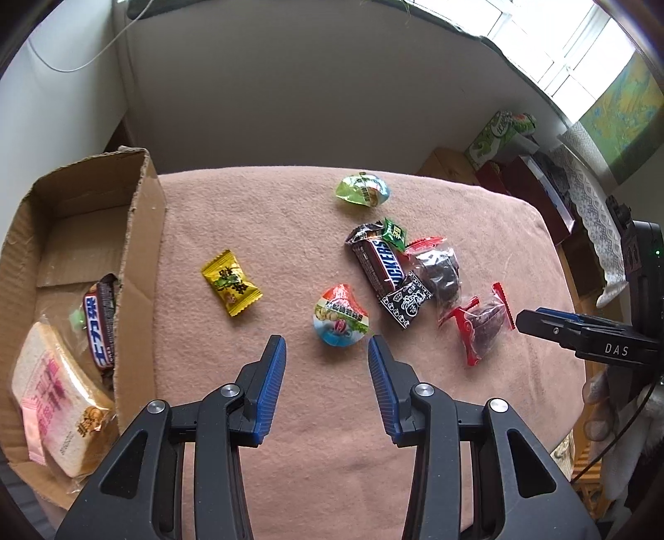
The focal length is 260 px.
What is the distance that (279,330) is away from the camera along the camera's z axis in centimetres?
18.0

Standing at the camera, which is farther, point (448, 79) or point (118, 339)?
point (448, 79)

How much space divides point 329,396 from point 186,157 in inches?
29.87

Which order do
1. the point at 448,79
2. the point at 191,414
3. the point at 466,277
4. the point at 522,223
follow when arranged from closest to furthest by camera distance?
the point at 191,414 < the point at 466,277 < the point at 522,223 < the point at 448,79

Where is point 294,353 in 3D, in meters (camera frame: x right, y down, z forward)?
(-0.023, 0.055, 0.176)

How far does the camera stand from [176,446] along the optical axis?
6.0 cm

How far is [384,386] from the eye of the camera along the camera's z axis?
3.37 inches

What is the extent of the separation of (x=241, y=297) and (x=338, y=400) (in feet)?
0.33

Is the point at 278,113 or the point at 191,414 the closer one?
the point at 191,414

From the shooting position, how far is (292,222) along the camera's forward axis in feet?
0.71

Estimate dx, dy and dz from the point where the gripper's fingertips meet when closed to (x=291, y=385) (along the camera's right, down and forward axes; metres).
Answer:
(-0.025, 0.041, 0.036)

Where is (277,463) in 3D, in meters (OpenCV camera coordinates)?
(-0.035, 0.130, 0.140)

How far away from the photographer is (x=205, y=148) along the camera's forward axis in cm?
61.1

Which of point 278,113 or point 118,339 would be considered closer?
point 118,339

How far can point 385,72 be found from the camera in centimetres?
47.5

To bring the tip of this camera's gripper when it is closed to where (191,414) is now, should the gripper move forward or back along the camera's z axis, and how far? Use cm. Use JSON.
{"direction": "back", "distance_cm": 6.2}

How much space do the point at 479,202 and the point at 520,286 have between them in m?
0.13

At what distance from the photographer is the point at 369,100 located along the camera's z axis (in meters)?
0.56

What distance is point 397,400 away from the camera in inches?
2.92

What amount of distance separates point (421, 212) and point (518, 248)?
0.587ft

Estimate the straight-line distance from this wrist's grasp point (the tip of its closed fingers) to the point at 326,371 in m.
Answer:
0.06

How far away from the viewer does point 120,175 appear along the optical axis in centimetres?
14.7

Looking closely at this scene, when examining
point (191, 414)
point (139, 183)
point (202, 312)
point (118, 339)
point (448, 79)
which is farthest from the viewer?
point (448, 79)

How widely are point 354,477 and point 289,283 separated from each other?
0.524 ft

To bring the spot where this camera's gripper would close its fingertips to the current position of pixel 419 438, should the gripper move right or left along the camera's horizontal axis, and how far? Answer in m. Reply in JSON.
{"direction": "right", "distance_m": 0.029}

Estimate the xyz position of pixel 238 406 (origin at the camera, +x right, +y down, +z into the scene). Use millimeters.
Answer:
(-30, 43, 74)

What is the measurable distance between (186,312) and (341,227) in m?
0.15
